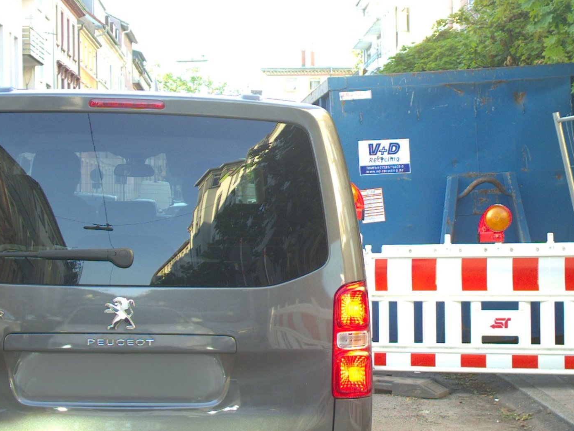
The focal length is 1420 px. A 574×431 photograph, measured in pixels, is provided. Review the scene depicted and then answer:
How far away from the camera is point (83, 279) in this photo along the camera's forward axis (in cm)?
477

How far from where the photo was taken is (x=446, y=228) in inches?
480

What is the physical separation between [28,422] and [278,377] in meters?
0.86

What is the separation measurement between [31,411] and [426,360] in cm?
649

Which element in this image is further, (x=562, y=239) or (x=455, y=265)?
(x=562, y=239)

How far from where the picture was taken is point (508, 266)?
1077cm

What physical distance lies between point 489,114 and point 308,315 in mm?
7761

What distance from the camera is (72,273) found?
15.6 feet

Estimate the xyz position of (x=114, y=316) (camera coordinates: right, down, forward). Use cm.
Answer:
(-58, 34, 478)

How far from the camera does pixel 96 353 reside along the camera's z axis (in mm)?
4797

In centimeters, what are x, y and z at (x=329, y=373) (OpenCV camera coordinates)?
(15, 54, 487)

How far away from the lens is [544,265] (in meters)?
10.7

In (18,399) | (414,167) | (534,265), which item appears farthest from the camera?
(414,167)

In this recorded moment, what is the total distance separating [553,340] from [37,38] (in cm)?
4421

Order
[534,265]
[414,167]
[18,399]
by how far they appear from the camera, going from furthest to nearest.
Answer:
[414,167] > [534,265] > [18,399]

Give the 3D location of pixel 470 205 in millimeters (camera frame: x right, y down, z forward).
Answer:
(1605, -89, 12355)

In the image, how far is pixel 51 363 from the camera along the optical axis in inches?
188

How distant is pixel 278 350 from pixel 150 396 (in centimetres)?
46

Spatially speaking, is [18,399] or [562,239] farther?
[562,239]

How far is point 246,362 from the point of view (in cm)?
481

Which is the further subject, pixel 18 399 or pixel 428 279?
pixel 428 279

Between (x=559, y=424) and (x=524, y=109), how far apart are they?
361 centimetres

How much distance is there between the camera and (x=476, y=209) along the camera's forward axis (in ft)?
40.4
